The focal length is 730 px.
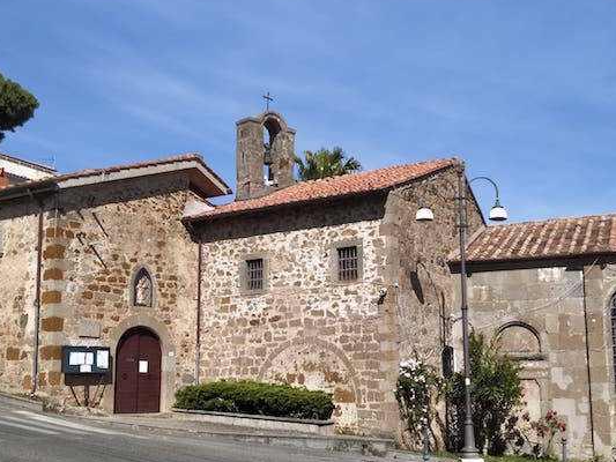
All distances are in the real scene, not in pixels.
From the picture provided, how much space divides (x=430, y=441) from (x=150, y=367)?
742 cm

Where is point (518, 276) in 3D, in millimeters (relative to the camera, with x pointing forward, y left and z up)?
(18243, -5229, -1139)

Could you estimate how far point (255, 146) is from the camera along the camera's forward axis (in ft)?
72.6

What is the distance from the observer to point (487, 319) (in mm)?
18473

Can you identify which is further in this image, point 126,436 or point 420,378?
point 420,378

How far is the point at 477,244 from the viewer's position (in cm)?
1976

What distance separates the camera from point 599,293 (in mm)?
17177

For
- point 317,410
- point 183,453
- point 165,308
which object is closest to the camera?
point 183,453

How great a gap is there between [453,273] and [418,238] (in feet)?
6.52

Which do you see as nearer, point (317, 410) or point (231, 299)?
point (317, 410)

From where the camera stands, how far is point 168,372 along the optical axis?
19409mm

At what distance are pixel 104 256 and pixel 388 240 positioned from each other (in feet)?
23.0

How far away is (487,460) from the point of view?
1582 centimetres

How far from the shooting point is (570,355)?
56.7 feet

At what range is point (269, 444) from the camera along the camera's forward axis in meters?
15.0

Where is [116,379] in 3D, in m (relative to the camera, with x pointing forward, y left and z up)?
(18.07, 4.77, -3.69)

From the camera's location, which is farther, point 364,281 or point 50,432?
point 364,281

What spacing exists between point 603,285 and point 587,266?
586 mm

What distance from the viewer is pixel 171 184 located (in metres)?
20.3

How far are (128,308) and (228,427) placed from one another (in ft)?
14.4

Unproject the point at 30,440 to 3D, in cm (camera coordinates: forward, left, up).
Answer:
(1190, 457, -345)

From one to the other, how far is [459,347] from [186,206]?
8.40 m

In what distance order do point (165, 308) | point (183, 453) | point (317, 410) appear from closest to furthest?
1. point (183, 453)
2. point (317, 410)
3. point (165, 308)
